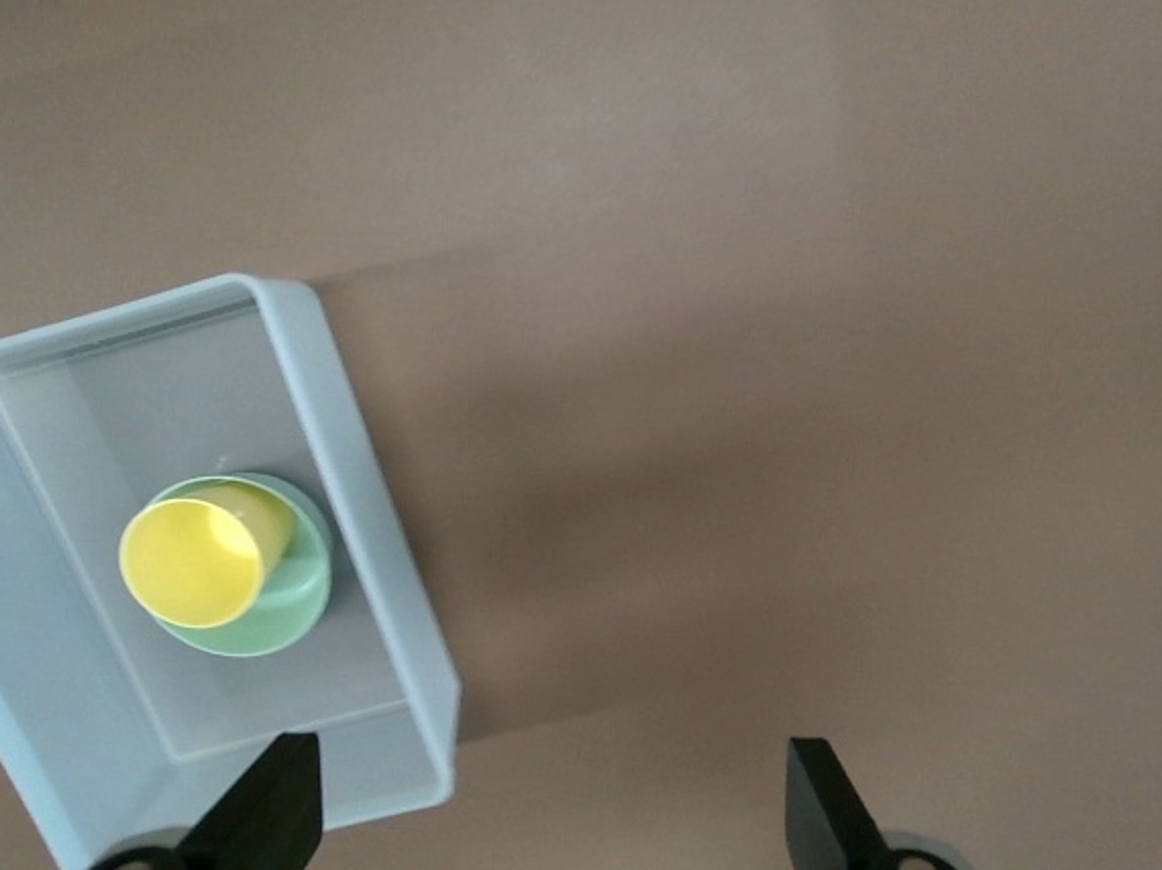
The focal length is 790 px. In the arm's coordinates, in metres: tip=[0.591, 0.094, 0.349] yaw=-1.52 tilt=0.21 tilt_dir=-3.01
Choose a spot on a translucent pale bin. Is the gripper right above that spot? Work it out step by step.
Translucent pale bin: at (388, 585)
Going straight down, the gripper lands at: (581, 383)
Gap right in the picture ≈ -0.110 m
Gap up in the picture ≈ -0.095 m
Picture right, in the arm's axes = (cos(yaw), sin(yaw)) = (cos(-1.52), sin(-1.52)) = (0.051, -0.999)
Picture up, in the arm's axes = (-sin(yaw), cos(yaw)) = (0.999, 0.051)
Move = gap right × picture right + gap up × picture up = -0.110 × (0.051, -0.999) + (-0.095) × (0.999, 0.051) = (-0.101, 0.105) m
Goal = tip + move = (0.591, 0.094) + (-0.101, 0.105) = (0.490, 0.199) m
Distance to move = √((-0.101)² + 0.105²) = 0.146 m
Lined up (within 0.02 m)? 0.146 ≥ 0.02, so no
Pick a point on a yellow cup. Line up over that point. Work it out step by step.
Yellow cup: at (194, 561)
Going straight down, the gripper lands at: (581, 383)
Gap right in the picture ≈ -0.214 m
Gap up in the picture ≈ -0.075 m
Picture right, in the arm's axes = (cos(yaw), sin(yaw)) = (cos(-1.52), sin(-1.52)) = (0.051, -0.999)
Picture up, in the arm's axes = (-sin(yaw), cos(yaw)) = (0.999, 0.051)
Move = gap right × picture right + gap up × picture up = -0.214 × (0.051, -0.999) + (-0.075) × (0.999, 0.051) = (-0.086, 0.210) m
Goal = tip + move = (0.591, 0.094) + (-0.086, 0.210) = (0.505, 0.304) m
Distance to move = √((-0.086)² + 0.210²) = 0.227 m
Lined up already (within 0.02 m)? 0.227 ≥ 0.02, so no
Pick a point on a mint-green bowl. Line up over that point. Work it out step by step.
Mint-green bowl: at (286, 604)
Going straight down, the gripper lands at: (581, 383)
Gap right in the picture ≈ -0.186 m
Gap up in the picture ≈ -0.124 m
Picture right, in the arm's axes = (cos(yaw), sin(yaw)) = (cos(-1.52), sin(-1.52)) = (0.051, -0.999)
Picture up, in the arm's axes = (-sin(yaw), cos(yaw)) = (0.999, 0.051)
Move = gap right × picture right + gap up × picture up = -0.186 × (0.051, -0.999) + (-0.124) × (0.999, 0.051) = (-0.133, 0.179) m
Goal = tip + move = (0.591, 0.094) + (-0.133, 0.179) = (0.458, 0.273) m
Distance to move = √((-0.133)² + 0.179²) = 0.223 m
Lined up already (within 0.02 m)? 0.223 ≥ 0.02, so no
